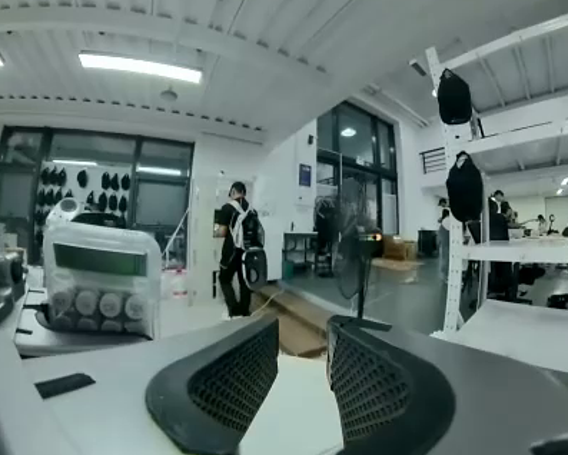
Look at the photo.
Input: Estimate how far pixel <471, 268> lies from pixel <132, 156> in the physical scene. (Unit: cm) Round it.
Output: ~509 cm
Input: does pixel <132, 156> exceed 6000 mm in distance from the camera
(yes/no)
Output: no
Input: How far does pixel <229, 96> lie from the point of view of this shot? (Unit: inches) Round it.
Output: It's 102 in away.
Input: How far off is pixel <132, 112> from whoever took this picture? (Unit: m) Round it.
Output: I'd estimate 2.73 m.
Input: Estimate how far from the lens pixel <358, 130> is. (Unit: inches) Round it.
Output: I'd say 208 in.
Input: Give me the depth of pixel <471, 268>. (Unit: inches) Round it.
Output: Estimated at 81 in.
